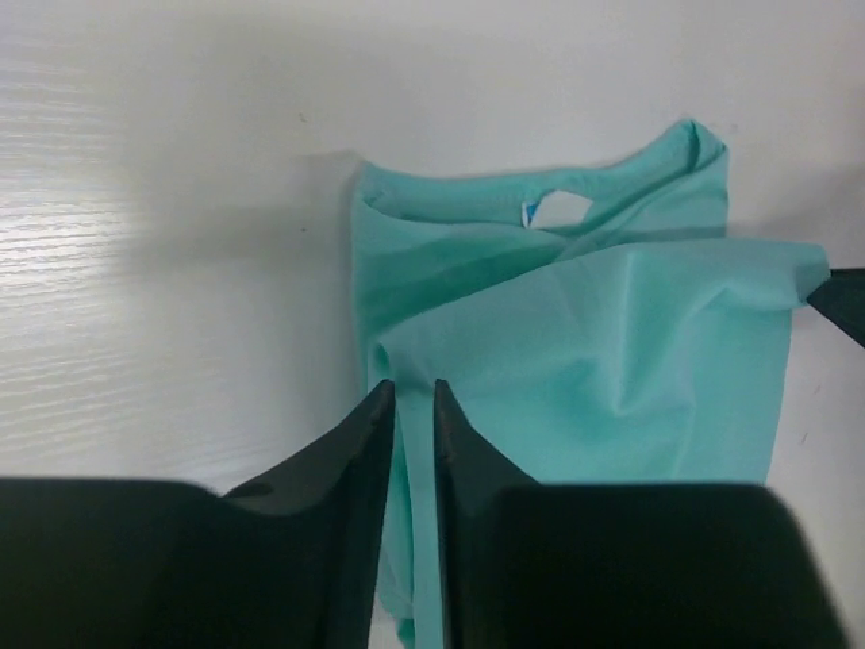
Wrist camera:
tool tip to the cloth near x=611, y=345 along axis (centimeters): 5
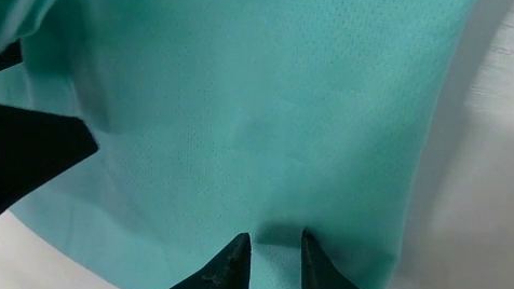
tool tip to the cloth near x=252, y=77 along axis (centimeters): 3
